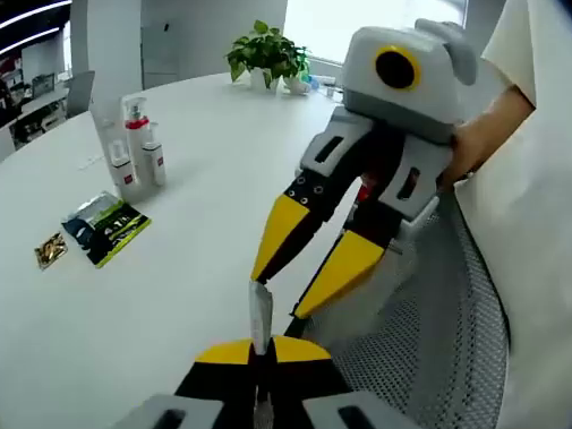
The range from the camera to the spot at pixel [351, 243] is 10.8cm.
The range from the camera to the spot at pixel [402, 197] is 11.9cm.
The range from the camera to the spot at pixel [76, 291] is 21.3cm.
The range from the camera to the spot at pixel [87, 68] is 154.0cm.
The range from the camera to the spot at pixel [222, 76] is 135.3cm.
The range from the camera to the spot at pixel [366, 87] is 12.4cm.
